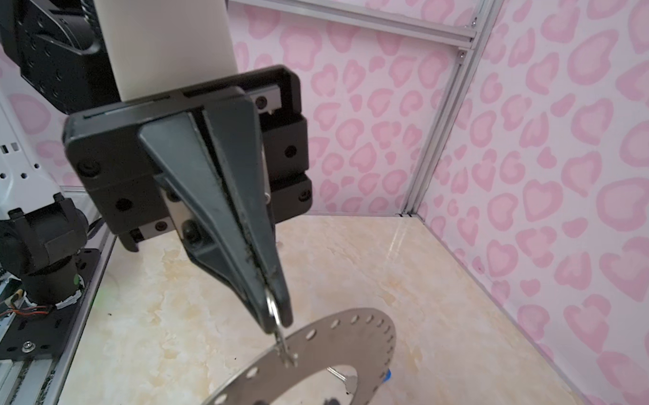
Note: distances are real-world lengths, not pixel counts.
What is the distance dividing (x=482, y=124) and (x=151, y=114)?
762mm

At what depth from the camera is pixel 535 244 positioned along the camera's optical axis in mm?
616

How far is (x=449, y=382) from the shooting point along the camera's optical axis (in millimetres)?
461

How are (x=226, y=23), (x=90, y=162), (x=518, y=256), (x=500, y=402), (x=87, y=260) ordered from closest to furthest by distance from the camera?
1. (x=90, y=162)
2. (x=226, y=23)
3. (x=500, y=402)
4. (x=87, y=260)
5. (x=518, y=256)

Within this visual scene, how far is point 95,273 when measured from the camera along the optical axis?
1.552 feet

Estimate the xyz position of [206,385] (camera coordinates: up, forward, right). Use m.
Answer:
(-0.216, 0.371, -0.149)

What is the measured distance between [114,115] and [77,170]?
25mm

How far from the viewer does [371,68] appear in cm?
75.1

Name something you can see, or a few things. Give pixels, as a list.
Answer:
- small wire clip (272, 309)

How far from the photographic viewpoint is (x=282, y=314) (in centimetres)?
9.0

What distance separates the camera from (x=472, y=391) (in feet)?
1.502

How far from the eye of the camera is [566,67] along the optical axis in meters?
0.603

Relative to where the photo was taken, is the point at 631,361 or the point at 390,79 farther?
the point at 390,79

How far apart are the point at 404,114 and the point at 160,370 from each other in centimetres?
71.8

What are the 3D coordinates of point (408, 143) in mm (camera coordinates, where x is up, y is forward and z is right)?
(137, 862, 210)

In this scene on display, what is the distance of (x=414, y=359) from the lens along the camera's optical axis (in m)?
0.480

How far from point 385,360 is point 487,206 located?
662mm

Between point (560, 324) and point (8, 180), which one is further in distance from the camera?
point (560, 324)
